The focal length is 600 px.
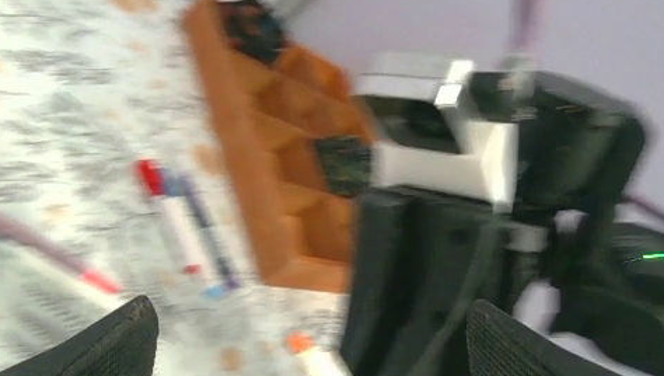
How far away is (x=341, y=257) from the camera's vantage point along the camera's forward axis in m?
0.609

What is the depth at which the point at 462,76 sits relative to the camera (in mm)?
229

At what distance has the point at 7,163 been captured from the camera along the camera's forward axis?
416mm

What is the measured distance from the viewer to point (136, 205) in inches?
19.15

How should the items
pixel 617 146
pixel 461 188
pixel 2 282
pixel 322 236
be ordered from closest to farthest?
pixel 461 188
pixel 617 146
pixel 2 282
pixel 322 236

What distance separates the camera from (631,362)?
0.303 metres

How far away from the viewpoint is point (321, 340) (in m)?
0.572

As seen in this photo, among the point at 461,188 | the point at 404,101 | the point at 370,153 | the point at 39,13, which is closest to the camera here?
the point at 404,101

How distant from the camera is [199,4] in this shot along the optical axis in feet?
2.249

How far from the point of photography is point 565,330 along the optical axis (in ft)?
1.024

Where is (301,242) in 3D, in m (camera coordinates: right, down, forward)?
(-0.032, 0.058, 0.633)

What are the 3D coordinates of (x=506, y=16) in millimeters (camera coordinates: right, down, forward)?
(217, -213, 772)

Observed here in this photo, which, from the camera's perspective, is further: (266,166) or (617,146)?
(266,166)

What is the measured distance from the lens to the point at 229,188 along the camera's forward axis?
0.595m

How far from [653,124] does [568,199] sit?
1.554 feet

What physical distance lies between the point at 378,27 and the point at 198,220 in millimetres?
452

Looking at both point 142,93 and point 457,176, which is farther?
point 142,93

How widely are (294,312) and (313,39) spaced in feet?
1.575

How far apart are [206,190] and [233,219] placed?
0.122 feet

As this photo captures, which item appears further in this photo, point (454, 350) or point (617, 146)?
point (617, 146)

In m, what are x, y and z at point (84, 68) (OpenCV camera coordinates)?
(-0.218, -0.104, 0.534)

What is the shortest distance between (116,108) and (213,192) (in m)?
0.114

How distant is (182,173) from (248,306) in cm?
13.7
